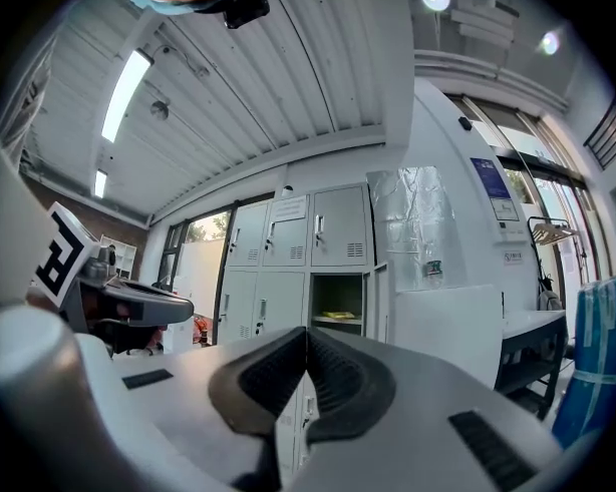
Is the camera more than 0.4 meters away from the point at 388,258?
yes

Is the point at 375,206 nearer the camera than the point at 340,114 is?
yes

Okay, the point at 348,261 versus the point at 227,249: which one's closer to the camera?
the point at 348,261

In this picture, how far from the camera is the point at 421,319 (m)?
approx. 0.404 meters

